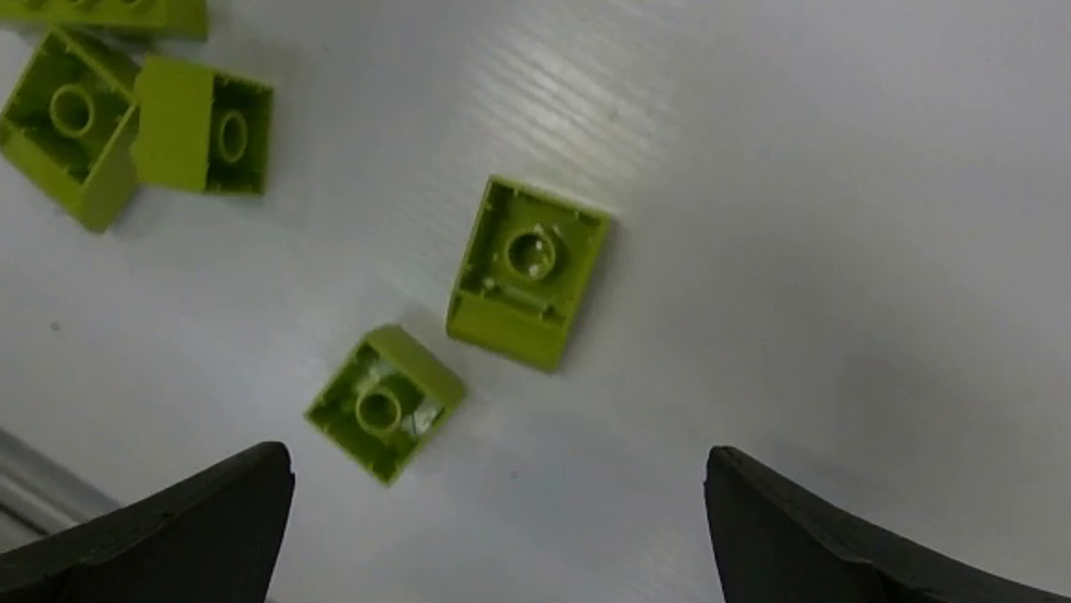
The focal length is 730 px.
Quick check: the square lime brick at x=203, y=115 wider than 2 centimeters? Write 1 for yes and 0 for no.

1

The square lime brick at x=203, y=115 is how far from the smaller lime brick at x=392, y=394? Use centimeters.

8.4 centimeters

